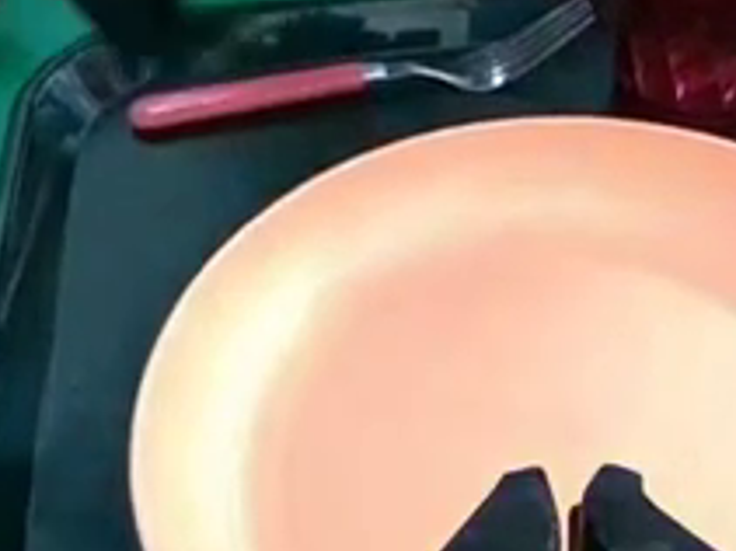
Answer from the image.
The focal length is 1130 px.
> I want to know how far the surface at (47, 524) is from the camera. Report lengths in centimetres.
32.8 centimetres.
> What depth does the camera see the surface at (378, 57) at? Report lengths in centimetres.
It's roughly 47.6 centimetres from the lens.
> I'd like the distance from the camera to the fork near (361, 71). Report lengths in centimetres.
46.5 centimetres, roughly.
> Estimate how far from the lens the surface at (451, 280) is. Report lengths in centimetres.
The camera is 36.9 centimetres from the surface at (451, 280).
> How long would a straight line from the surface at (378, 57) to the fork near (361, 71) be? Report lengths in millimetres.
15 millimetres
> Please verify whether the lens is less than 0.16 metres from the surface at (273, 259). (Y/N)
N
